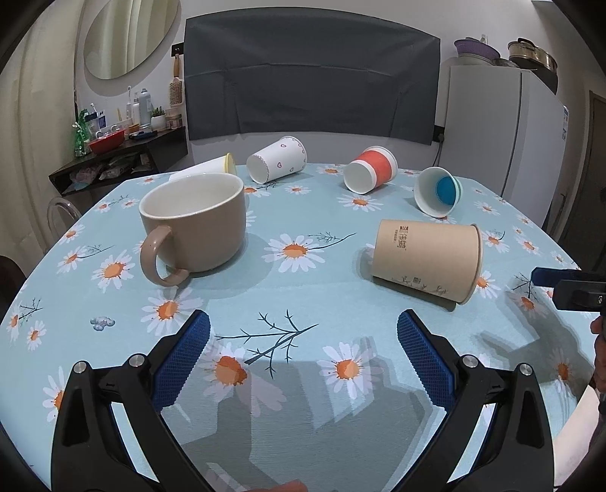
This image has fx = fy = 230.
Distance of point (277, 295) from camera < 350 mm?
yes

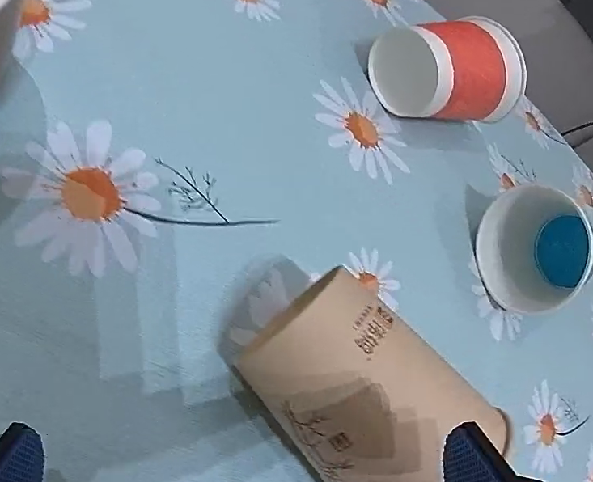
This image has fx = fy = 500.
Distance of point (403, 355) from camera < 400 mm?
yes

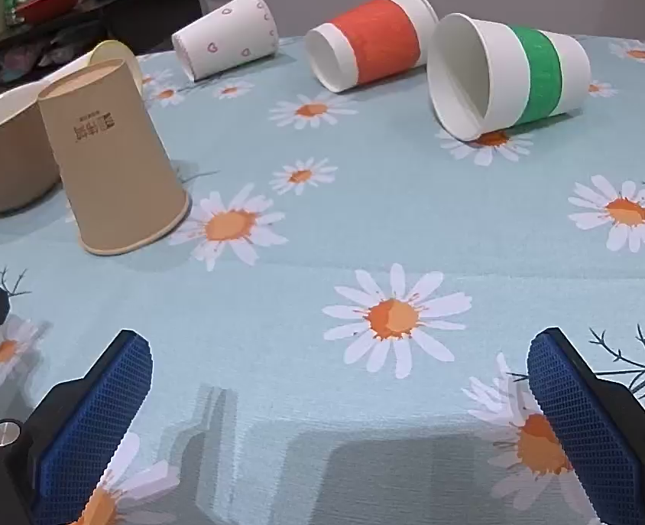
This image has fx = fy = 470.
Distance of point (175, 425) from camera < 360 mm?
yes

